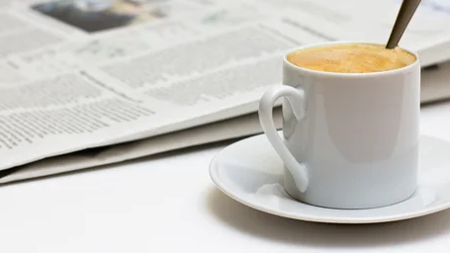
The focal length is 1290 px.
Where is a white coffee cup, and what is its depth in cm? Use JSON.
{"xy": [346, 133], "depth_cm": 55.3}
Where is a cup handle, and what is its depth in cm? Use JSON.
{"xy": [274, 134], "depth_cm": 55.7}
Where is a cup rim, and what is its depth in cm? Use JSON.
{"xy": [344, 73], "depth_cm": 54.6}
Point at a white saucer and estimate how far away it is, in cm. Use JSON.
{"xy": [269, 196], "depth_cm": 57.3}
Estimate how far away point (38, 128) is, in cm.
65.7
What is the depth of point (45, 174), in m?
0.628
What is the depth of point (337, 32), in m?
0.776
